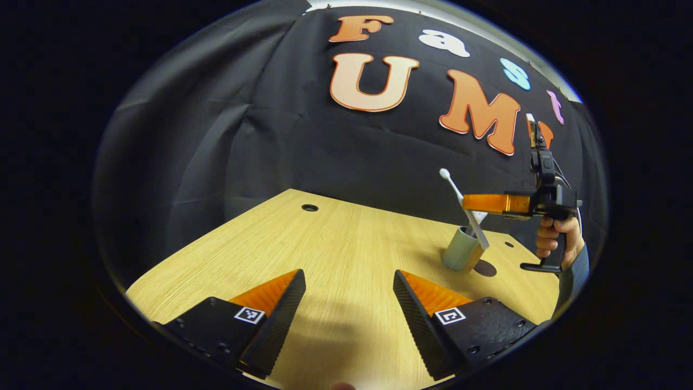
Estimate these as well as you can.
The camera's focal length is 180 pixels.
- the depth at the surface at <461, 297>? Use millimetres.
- 82 millimetres.
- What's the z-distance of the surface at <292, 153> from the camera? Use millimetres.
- 698 millimetres.
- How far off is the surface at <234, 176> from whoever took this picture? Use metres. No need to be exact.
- 0.55 metres.
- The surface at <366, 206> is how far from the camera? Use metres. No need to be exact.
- 0.72 metres.
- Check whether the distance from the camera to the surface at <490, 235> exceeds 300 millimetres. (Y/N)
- Y.
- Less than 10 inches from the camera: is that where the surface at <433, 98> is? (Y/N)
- N.
